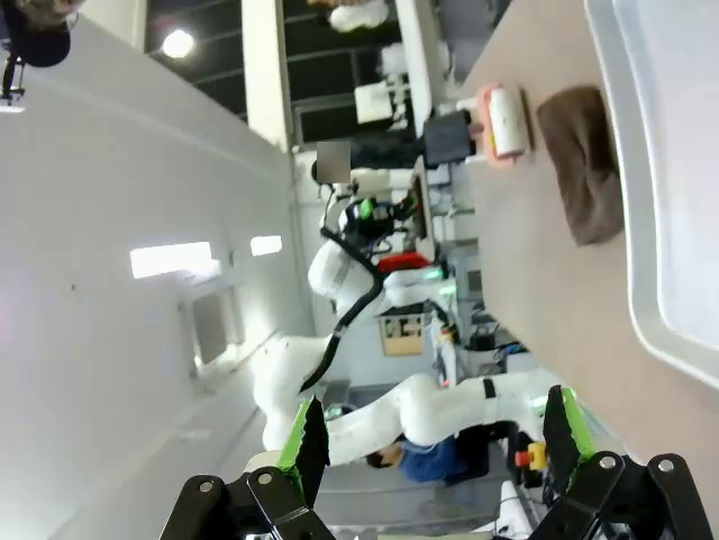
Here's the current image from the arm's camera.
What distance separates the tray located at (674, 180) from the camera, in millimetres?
about 249 mm
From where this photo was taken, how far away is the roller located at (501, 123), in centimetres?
about 55.4 cm
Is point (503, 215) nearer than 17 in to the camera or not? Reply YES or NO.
NO
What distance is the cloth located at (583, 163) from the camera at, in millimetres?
about 385 mm
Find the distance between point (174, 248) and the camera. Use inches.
about 106.1 in
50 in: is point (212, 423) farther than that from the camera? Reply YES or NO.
YES
